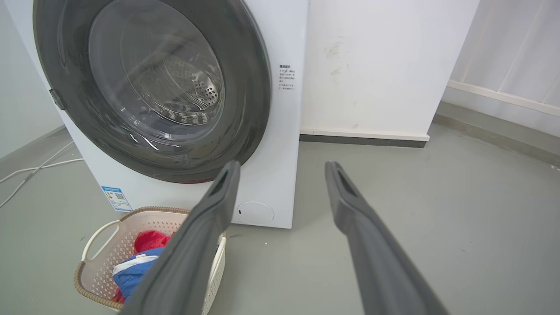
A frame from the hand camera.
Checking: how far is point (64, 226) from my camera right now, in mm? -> roughly 709mm
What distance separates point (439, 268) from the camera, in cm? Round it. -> roughly 60cm
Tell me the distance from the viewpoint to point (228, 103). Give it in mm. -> roughly 436mm
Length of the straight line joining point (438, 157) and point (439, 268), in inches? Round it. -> roughly 25in
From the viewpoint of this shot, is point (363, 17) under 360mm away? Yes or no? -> no
